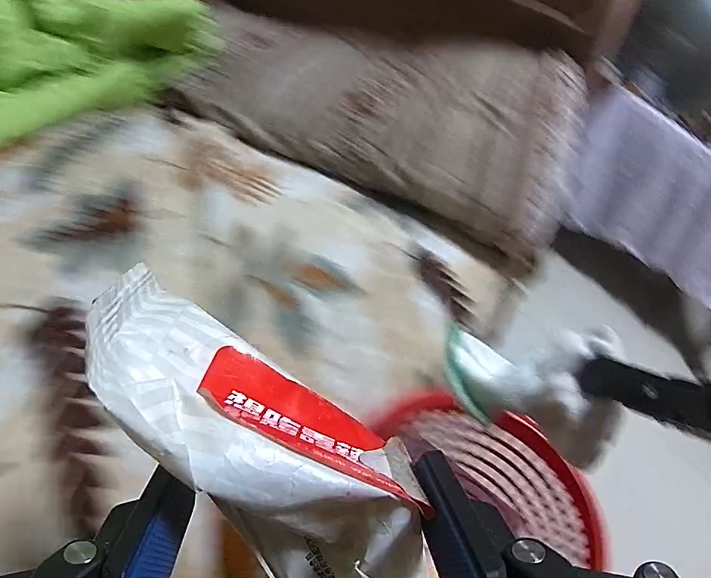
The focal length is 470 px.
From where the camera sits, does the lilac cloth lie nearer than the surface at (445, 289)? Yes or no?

No

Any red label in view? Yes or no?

Yes

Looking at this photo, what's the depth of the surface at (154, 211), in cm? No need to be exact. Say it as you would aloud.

Forty-two centimetres

